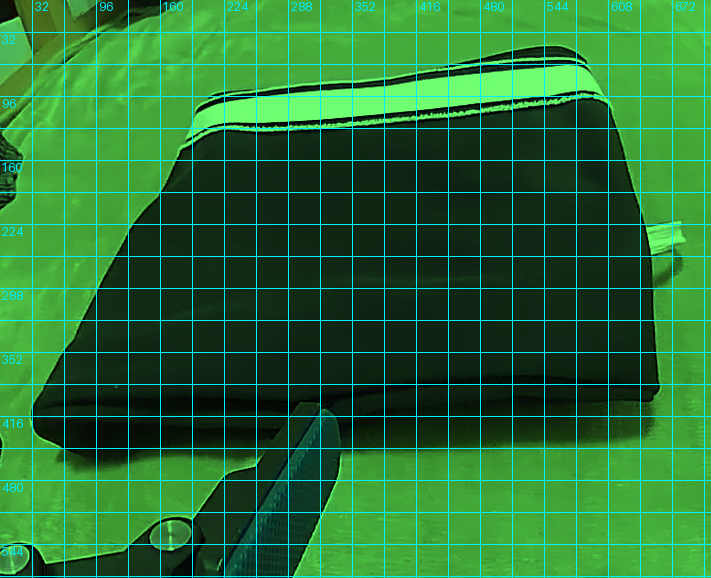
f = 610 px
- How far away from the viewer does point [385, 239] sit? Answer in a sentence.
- In camera coordinates, point [385, 239] has a depth of 31.8 cm.
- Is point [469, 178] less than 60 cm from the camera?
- yes
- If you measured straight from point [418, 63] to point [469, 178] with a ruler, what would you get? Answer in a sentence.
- Going straight from point [418, 63] to point [469, 178] covers 27.8 cm.
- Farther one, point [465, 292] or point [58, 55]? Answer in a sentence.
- For point [465, 292] versus point [58, 55], the deeper object is point [58, 55].
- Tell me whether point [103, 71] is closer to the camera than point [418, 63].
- no
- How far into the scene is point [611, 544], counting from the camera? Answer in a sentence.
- Point [611, 544] has a depth from the camera of 21.7 cm.
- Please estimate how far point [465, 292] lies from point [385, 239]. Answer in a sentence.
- Point [465, 292] and point [385, 239] sit about 6.4 cm from each other.
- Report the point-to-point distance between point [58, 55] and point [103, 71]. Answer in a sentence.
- The estimated distance from point [103, 71] to point [58, 55] is 15.1 cm.
